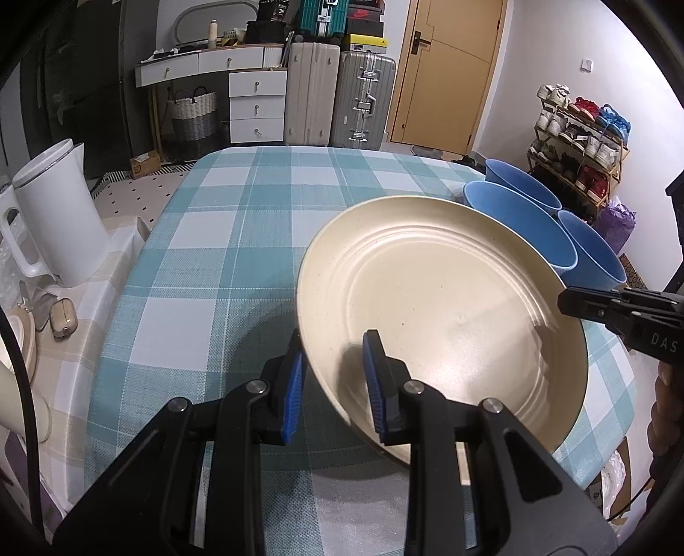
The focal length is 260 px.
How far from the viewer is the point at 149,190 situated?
1421mm

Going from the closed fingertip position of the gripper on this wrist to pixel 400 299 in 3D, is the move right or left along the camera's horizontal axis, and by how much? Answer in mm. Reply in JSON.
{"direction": "right", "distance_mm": 44}

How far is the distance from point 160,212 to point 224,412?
5.199ft

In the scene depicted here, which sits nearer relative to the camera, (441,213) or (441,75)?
(441,213)

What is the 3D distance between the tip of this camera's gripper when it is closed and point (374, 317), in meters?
0.039

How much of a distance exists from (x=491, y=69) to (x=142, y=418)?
3429mm

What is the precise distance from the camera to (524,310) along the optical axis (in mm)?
175

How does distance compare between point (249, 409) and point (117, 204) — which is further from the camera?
point (117, 204)

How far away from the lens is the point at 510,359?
0.152 metres

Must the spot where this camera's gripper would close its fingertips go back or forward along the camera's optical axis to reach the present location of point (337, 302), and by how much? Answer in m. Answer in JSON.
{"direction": "forward", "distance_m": 0.026}

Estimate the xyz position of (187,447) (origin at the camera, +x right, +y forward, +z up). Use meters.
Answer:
(-0.043, 0.054, -0.052)

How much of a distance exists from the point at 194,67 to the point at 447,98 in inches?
91.98

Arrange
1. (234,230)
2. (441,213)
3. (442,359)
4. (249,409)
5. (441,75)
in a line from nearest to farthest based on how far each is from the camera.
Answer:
(249,409), (442,359), (441,213), (234,230), (441,75)

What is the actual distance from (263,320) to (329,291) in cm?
13.3

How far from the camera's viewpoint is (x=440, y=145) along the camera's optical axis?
2.479 m

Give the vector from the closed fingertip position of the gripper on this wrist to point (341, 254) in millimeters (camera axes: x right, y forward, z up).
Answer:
(4, 44, 43)

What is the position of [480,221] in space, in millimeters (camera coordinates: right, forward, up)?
(127, 202, 41)

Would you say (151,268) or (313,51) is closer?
(151,268)

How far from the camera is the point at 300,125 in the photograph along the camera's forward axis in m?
1.628

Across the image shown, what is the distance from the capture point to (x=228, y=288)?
284 millimetres

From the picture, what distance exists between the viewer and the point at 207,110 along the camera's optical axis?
153.2 centimetres

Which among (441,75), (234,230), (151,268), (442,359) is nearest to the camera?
(442,359)

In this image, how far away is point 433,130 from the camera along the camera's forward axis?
2.348m

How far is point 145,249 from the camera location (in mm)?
308

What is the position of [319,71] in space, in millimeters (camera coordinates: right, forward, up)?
(-104, 1374, 1294)

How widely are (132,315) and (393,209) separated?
0.300 m

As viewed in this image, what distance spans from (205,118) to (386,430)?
2.140 metres
